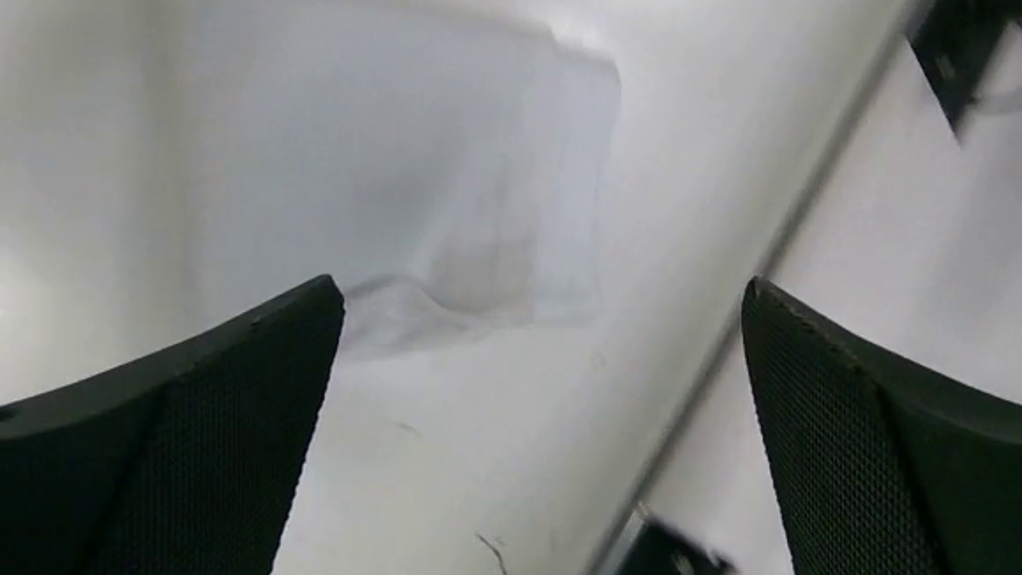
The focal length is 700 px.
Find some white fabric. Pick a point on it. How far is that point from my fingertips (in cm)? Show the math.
Where the fingertips would meet: pixel (536, 287), depth ≈ 14.9 cm
White fabric: pixel (406, 150), depth ≈ 33.2 cm
Forward = object depth - fingertip depth = 33.2 - 14.9 = 18.3 cm
Right of the fingertips ≈ -7.0 cm
Down from the fingertips ≈ -4.5 cm
Total distance = sqrt(forward^2 + right^2 + down^2) = sqrt(18.3^2 + (-7.0)^2 + (-4.5)^2) = 20.1 cm
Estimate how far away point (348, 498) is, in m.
0.34
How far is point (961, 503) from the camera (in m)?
0.07
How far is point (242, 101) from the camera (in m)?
0.29
